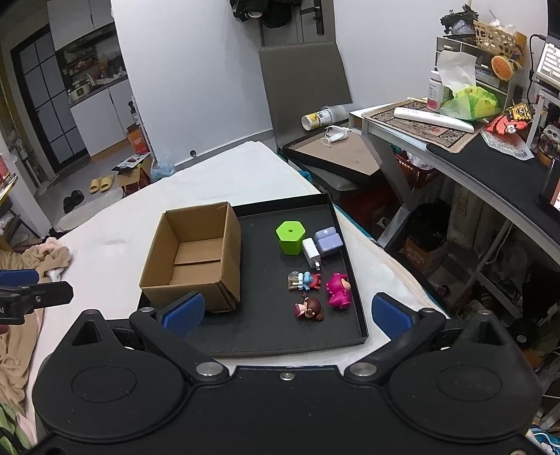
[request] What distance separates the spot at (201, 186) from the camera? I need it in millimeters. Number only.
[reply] 756
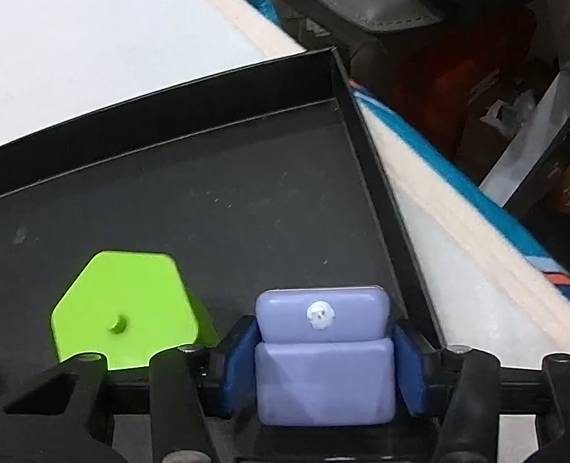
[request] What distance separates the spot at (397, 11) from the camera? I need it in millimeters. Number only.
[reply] 306
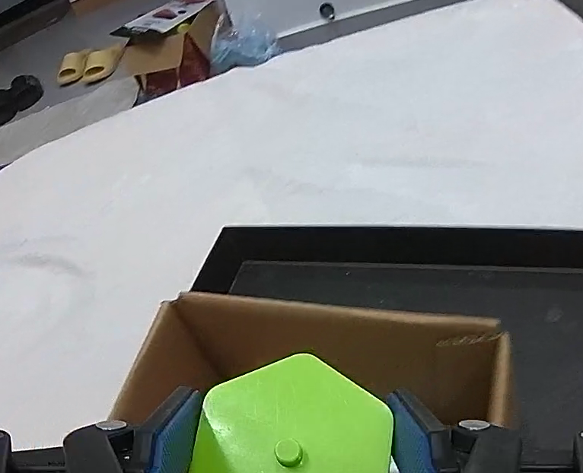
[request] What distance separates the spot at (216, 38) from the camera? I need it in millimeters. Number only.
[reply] 1373
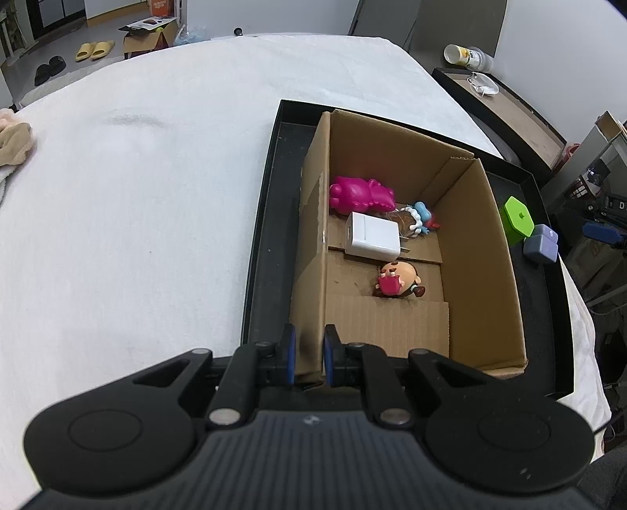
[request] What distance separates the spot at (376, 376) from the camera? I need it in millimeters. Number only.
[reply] 77
